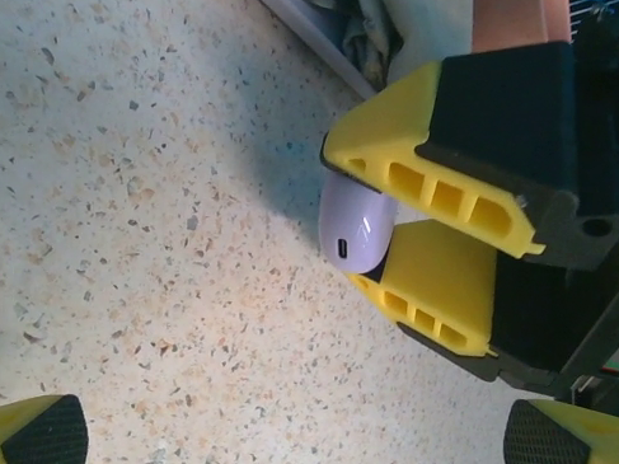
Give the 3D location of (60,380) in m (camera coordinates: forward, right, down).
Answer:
(0.116, -0.060, 0.036)

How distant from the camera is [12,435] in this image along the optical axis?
69mm

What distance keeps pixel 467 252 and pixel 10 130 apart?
0.15 m

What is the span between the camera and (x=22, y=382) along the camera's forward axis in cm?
10.8

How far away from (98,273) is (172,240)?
0.086ft

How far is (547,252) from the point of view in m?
0.12

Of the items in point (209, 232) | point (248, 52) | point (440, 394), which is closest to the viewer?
point (209, 232)

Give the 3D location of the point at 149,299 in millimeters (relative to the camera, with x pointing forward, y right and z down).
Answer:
(139, -46, 19)

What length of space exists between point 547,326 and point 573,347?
22 millimetres

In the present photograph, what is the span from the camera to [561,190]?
10.7 centimetres

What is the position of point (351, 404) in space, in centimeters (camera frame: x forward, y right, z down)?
(22.7, 1.9, 8.0)

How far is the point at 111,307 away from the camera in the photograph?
5.06 inches

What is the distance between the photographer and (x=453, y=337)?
17.5 centimetres

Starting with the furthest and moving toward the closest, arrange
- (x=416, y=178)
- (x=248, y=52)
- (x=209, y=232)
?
(x=248, y=52) → (x=209, y=232) → (x=416, y=178)

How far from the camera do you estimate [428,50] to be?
0.21m

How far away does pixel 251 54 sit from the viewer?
18.4 cm

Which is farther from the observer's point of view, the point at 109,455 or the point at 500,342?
the point at 500,342

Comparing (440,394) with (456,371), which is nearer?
(440,394)

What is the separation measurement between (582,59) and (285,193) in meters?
0.11

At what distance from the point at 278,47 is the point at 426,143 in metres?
0.10

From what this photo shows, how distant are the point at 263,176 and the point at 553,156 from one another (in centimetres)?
10.3

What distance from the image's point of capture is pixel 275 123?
0.19 m
